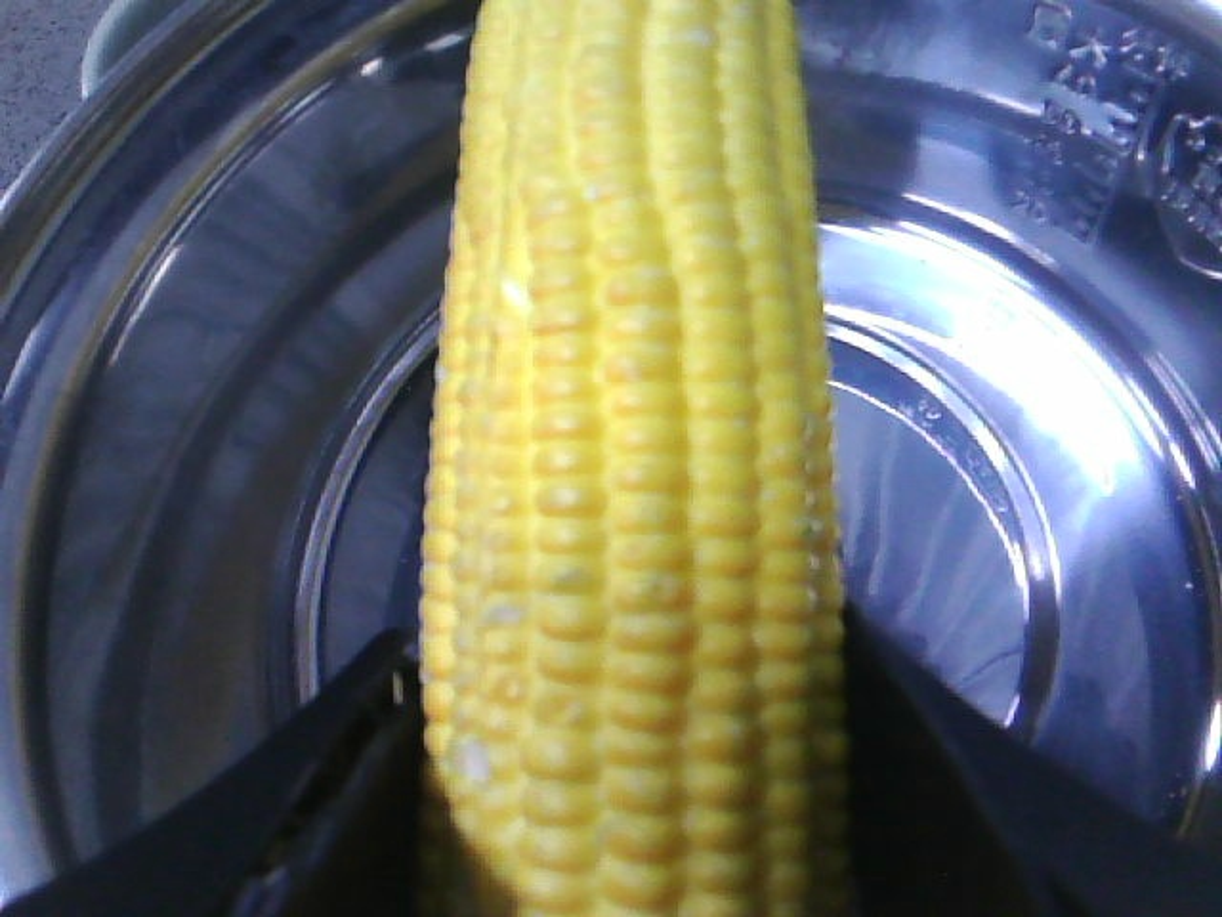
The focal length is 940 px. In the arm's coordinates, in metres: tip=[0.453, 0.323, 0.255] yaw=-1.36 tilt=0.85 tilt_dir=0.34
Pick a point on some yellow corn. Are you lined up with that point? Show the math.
Yellow corn: at (632, 438)
Going straight down, the gripper lands at: (629, 694)
Error right in the picture ≈ 0.007 m
Error up in the picture ≈ 0.014 m
Picture right, in the arm's axes = (cos(yaw), sin(yaw)) = (cos(-1.36), sin(-1.36)) = (0.209, -0.978)
Picture up, in the arm's axes = (-sin(yaw), cos(yaw)) = (0.978, 0.209)
Move = error right * picture right + error up * picture up = 0.007 * (0.209, -0.978) + 0.014 * (0.978, 0.209) = (0.015, -0.004) m
Target = tip + move = (0.453, 0.323) + (0.015, -0.004) = (0.468, 0.319) m
Length of the move = sqrt(0.015^2 + (-0.004)^2) = 0.016 m
Lined up (within 0.02 m)? 0.016 < 0.02, so yes
